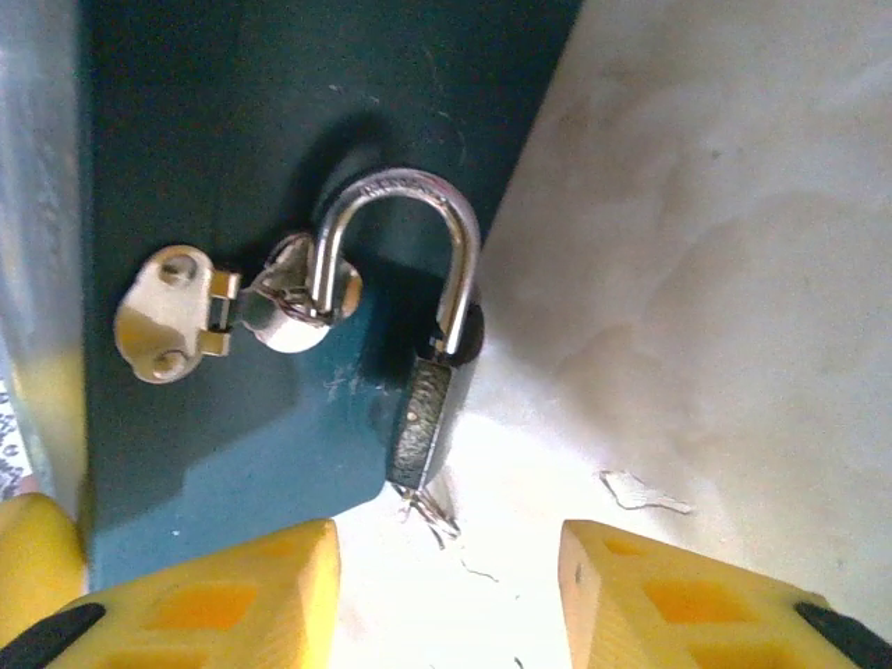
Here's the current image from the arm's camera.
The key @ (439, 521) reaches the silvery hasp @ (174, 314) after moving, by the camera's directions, 35 mm left, 51 mm up and 68 mm back.
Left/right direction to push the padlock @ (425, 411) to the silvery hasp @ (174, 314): left.
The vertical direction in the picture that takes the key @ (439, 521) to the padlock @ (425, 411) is up.
